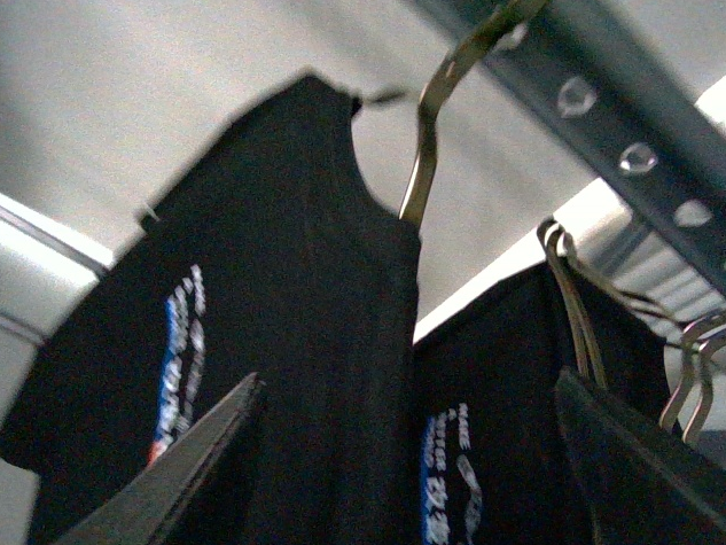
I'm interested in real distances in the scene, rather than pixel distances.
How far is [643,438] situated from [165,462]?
0.078m

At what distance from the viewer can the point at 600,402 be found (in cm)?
8.5

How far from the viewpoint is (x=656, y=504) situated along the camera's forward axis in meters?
0.071

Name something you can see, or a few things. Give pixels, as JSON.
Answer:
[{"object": "hook", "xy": [427, 148]}, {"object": "rail", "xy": [616, 91]}, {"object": "shirt", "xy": [285, 286]}]

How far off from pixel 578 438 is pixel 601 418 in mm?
11

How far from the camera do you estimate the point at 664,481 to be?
0.226 ft

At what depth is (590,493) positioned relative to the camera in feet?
0.293

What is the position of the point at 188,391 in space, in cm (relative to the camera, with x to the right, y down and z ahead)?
(-12.2, 8.3, 31.7)

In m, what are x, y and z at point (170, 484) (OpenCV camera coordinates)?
(-0.028, 0.031, 0.066)

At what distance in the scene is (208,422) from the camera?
80mm

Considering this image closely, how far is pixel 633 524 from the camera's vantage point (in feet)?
0.253

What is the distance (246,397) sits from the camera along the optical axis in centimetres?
8.9

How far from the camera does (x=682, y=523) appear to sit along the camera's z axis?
0.067 meters
